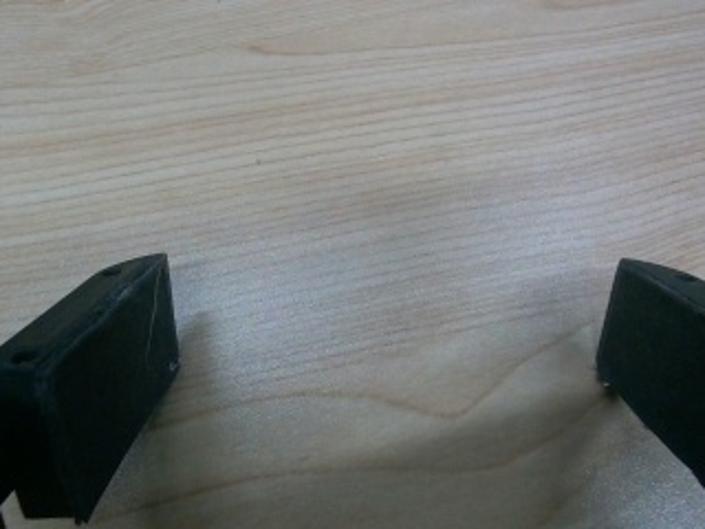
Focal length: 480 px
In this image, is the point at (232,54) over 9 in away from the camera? No
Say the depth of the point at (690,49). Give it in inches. It's 5.4 in away.
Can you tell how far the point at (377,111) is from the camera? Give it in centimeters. Somewhere near 12.8 cm.
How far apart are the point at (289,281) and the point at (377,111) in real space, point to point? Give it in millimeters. About 53 mm, straight-line.
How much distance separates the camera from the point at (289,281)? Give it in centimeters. Roughly 10.8 cm from the viewpoint.
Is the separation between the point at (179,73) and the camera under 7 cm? No
